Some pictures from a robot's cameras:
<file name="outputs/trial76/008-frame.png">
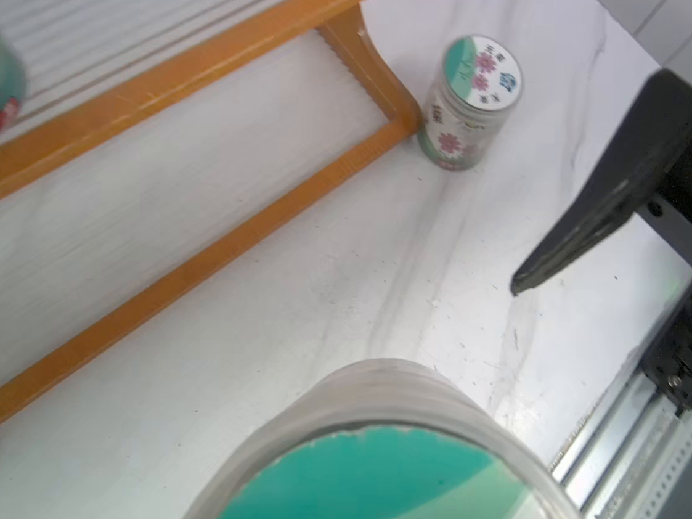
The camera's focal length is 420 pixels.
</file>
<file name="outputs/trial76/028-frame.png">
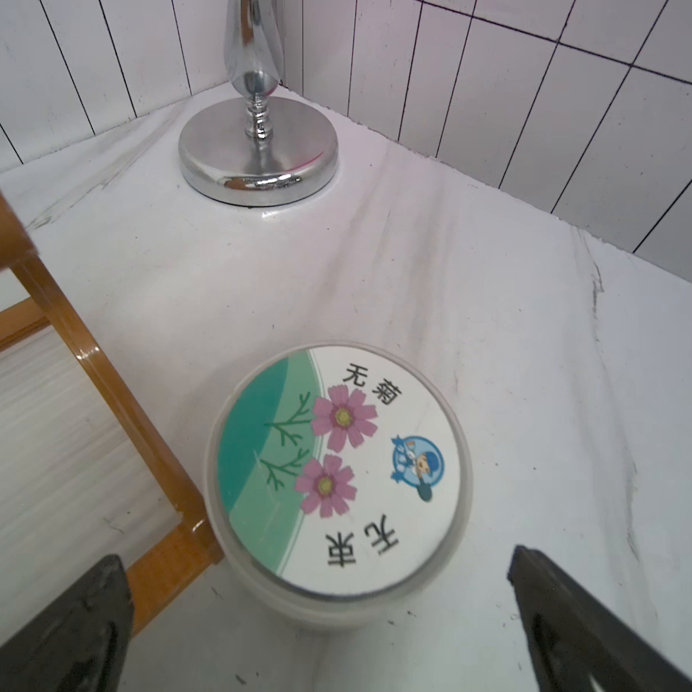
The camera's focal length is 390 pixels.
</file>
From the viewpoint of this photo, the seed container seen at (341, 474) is 11.2cm away.
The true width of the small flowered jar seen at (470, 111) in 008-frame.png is 7.2cm.
